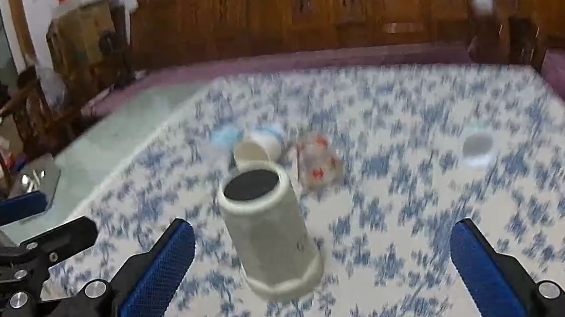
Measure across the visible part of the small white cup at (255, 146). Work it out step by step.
Physical size ≈ 8.9 cm
Opposite edges: (233, 150), (285, 142)
Size in the image = √((285 - 233)² + (150 - 142)²) = 53 px
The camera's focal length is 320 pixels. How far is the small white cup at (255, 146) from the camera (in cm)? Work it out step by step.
Distance from the camera = focal length · physical size / size in the image = 320 · 8.9 / 53 = 53.7 cm
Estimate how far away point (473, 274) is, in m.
0.093
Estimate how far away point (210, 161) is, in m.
0.576
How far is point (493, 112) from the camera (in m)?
0.587
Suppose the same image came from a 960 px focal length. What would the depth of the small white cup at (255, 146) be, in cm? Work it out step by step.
Distance from the camera = focal length · physical size / size in the image = 960 · 8.9 / 53 = 161.2 cm
